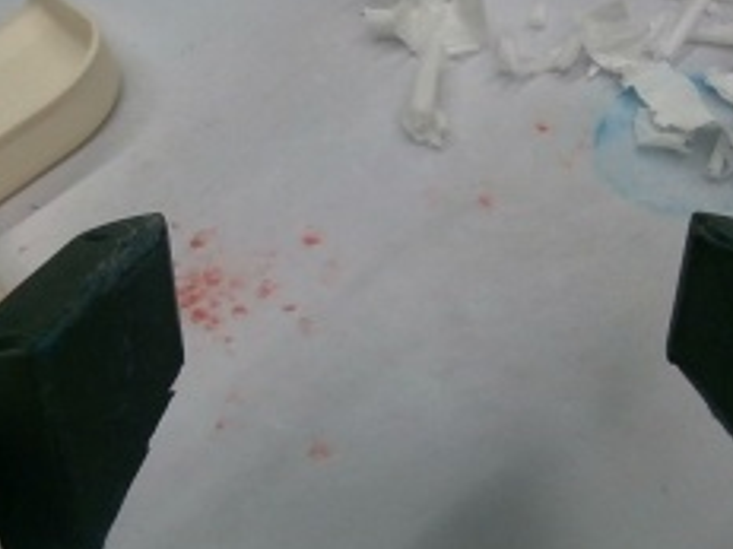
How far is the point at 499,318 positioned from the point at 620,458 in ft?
0.132

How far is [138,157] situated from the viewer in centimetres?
21.7

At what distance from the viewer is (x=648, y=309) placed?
0.485 ft

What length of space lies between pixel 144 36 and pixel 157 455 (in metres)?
0.169

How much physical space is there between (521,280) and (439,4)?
113 millimetres

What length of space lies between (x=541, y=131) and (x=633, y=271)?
51 mm

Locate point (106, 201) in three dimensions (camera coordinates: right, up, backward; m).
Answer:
(-0.077, 0.022, -0.208)

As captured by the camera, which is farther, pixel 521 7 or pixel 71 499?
pixel 521 7

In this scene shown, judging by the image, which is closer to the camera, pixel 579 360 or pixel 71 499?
pixel 71 499

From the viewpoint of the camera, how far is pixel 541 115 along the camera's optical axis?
19.0 centimetres

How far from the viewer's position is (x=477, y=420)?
0.465 feet

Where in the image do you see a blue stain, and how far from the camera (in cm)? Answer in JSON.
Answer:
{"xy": [686, 160], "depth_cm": 17.0}

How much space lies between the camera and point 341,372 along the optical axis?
155 mm

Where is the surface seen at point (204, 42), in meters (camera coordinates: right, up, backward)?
(-0.057, 0.081, -0.247)

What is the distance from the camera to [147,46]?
0.835 ft

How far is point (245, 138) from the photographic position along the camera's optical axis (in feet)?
0.694

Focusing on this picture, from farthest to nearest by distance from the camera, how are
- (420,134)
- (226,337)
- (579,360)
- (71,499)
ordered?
(420,134), (226,337), (579,360), (71,499)

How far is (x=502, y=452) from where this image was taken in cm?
13.6
